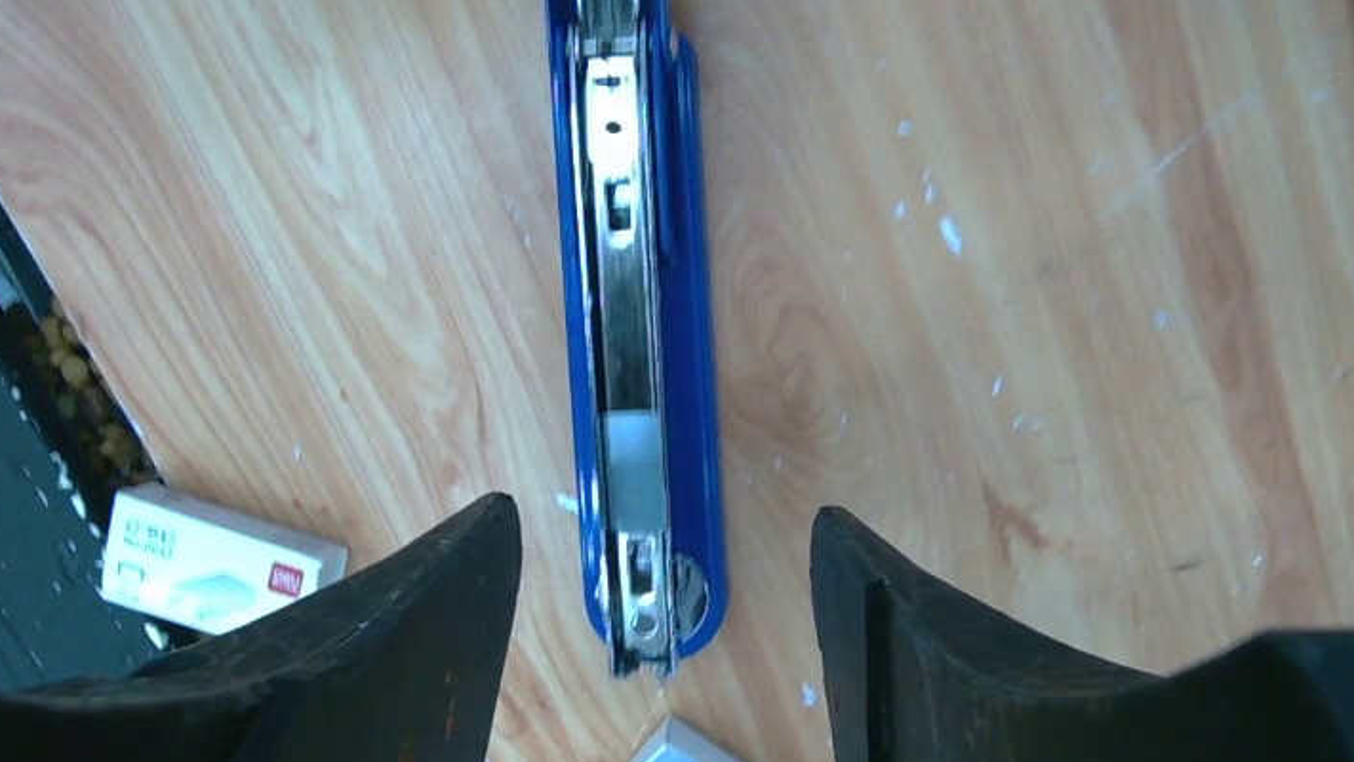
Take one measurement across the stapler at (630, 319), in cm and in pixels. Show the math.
Real span ≈ 3.3 cm
Endpoints: (567, 323), (709, 314)
Span in the image = √((709 - 567)² + (323 - 314)²) = 142 px
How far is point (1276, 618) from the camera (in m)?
0.208
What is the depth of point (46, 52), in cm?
19.0
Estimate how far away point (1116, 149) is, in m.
0.183
